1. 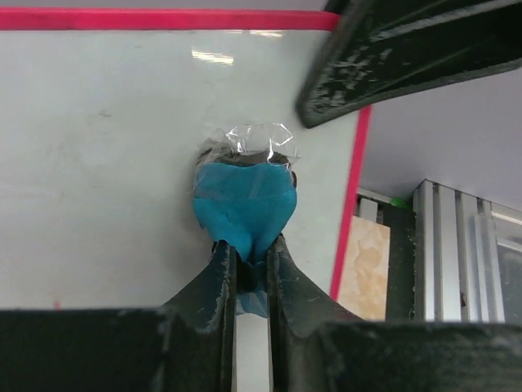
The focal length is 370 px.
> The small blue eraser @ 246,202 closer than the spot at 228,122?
Yes
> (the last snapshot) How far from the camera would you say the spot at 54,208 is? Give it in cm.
Roughly 14.9cm
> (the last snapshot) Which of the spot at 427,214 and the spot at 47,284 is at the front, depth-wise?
The spot at 47,284
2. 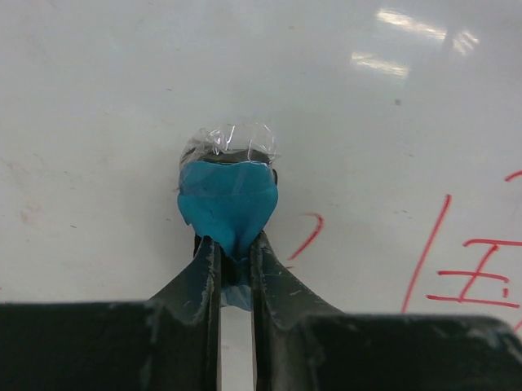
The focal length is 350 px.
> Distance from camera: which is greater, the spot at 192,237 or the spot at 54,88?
The spot at 192,237
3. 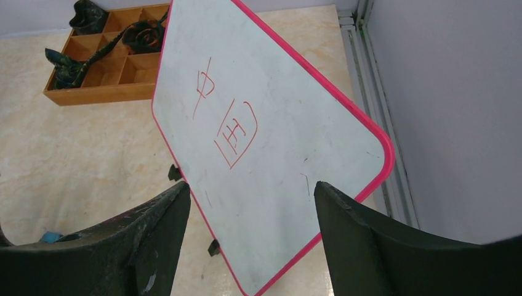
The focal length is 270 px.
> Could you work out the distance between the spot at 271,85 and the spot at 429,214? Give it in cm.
Roughly 36.8cm
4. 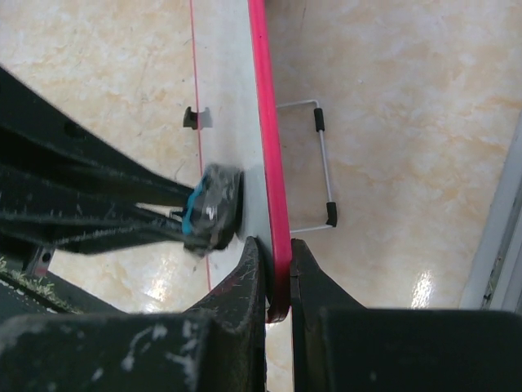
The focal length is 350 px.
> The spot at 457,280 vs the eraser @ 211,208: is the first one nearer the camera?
No
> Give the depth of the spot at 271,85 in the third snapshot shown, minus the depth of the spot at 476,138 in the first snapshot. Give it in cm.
-13.1cm
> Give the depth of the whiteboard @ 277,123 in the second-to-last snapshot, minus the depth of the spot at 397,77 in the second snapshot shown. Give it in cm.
14.0cm
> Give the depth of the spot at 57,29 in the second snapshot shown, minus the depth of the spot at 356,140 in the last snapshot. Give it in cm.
-25.8cm
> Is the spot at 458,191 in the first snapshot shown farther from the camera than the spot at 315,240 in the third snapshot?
Yes
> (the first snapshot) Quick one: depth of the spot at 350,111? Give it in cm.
Roughly 14.5cm
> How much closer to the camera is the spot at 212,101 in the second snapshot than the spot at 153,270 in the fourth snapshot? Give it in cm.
30.7cm
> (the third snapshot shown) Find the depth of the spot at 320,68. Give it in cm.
Roughly 57.9cm
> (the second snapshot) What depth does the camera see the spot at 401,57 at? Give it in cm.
Roughly 13.2cm
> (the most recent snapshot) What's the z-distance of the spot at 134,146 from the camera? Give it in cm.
Roughly 49.4cm
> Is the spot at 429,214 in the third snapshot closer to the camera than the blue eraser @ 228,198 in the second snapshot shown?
No
